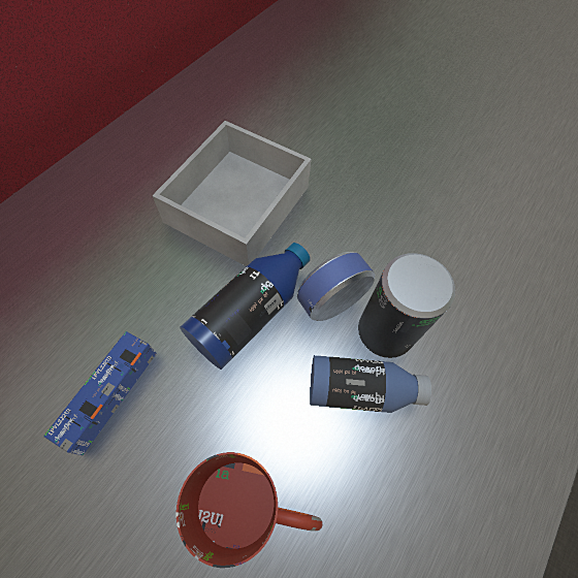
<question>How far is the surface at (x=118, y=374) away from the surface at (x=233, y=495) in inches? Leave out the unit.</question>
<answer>6.4</answer>
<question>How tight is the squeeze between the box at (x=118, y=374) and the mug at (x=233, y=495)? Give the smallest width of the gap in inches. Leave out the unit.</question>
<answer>4.6</answer>
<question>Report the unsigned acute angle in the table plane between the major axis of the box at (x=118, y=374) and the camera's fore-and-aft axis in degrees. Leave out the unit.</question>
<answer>24</answer>
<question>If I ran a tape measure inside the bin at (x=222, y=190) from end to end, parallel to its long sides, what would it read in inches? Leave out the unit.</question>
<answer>5.6</answer>
